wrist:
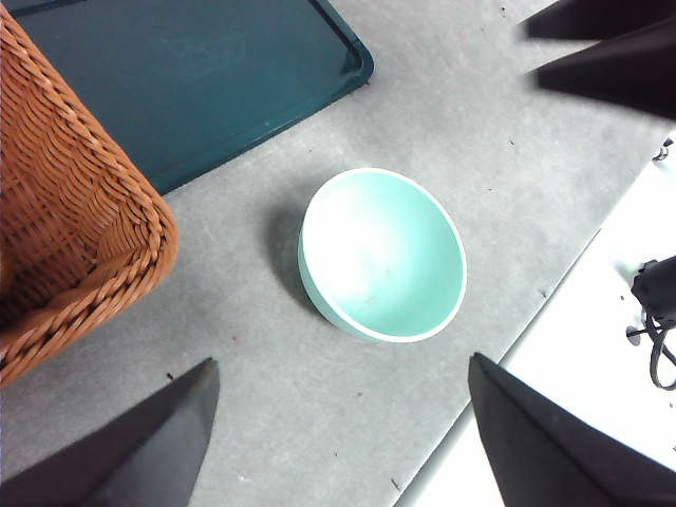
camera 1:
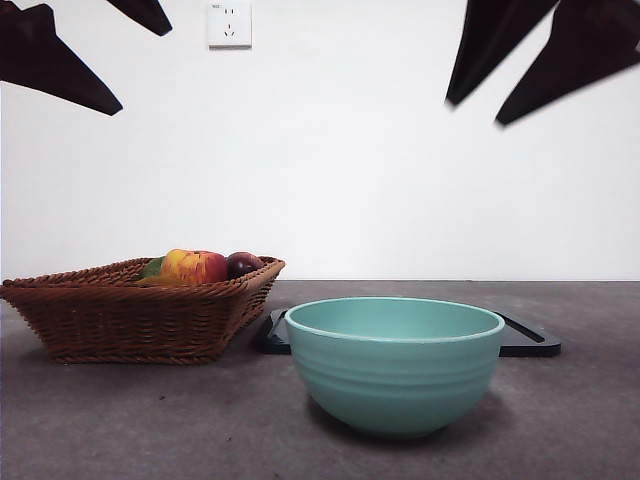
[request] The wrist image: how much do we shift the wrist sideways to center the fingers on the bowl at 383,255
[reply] Estimate: 2.9cm to the right.
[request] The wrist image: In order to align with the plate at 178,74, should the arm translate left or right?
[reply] Pretty sure it's left.
